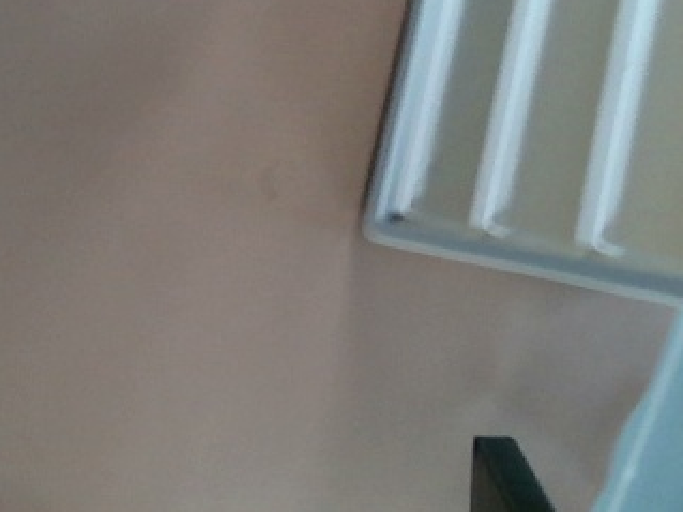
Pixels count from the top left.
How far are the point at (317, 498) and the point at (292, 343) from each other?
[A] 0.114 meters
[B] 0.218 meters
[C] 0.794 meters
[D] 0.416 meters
A
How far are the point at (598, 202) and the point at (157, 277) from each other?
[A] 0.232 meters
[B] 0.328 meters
A
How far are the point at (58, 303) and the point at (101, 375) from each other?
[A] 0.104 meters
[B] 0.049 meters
B
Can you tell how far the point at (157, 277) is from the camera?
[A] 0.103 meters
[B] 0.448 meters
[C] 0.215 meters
B
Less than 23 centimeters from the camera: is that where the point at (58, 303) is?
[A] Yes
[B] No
B
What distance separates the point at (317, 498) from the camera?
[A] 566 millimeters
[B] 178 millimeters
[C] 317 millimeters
A
